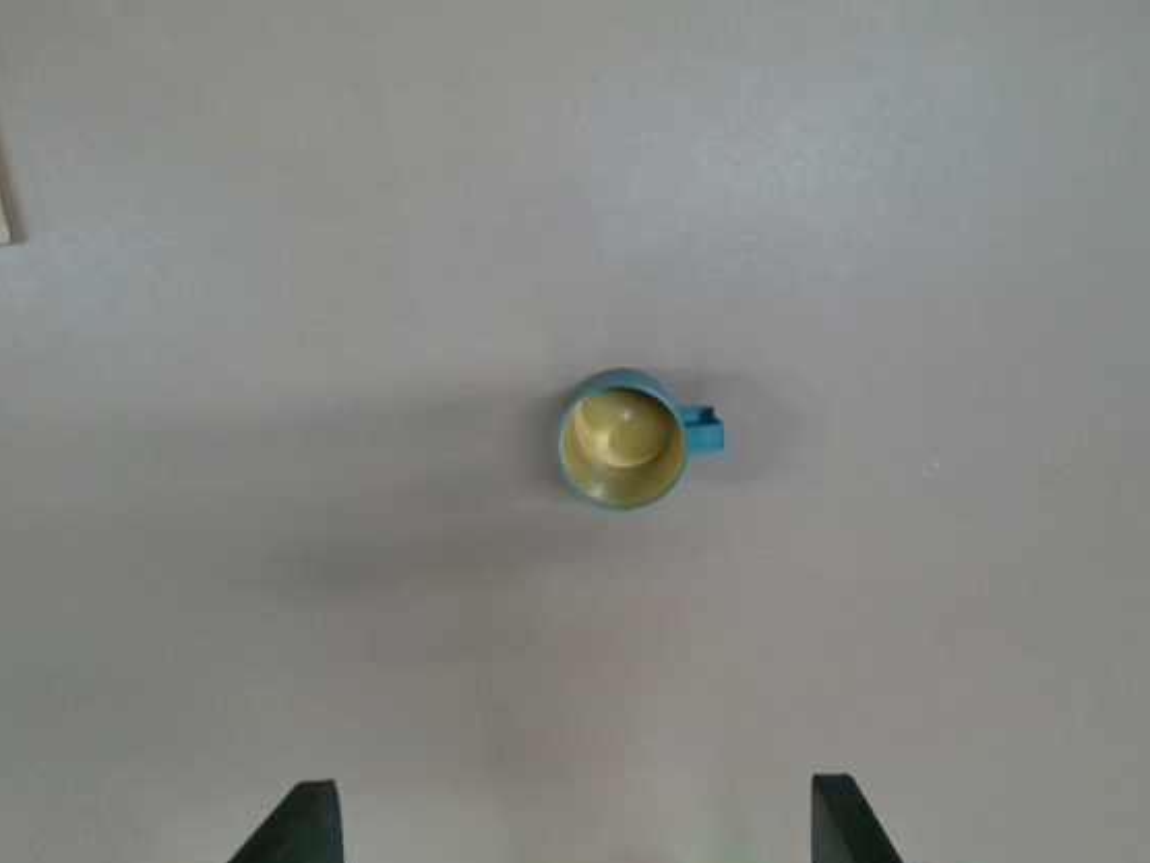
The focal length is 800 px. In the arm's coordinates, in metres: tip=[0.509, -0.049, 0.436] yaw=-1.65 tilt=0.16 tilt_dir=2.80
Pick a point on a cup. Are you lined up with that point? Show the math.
Cup: pixel (627, 439)
Where the gripper would land: (632, 422)
Offset right in the image ≈ -0.003 m
Offset up in the image ≈ -0.013 m
Image right, in the arm's axes = (cos(yaw), sin(yaw)) = (cos(-1.65), sin(-1.65)) = (-0.079, -0.997)
Image up, in the arm's axes = (-sin(yaw), cos(yaw)) = (0.997, -0.079)
Move = offset right * image right + offset up * image up = -0.003 * (-0.079, -0.997) + (-0.013) * (0.997, -0.079) = (-0.013, 0.004) m
Goal = tip + move = (0.509, -0.049) + (-0.013, 0.004) = (0.496, -0.045) m
Length of the move = sqrt((-0.013)^2 + 0.004^2) = 0.014 m
Lined up (within 0.02 m)? 0.014 < 0.02, so yes
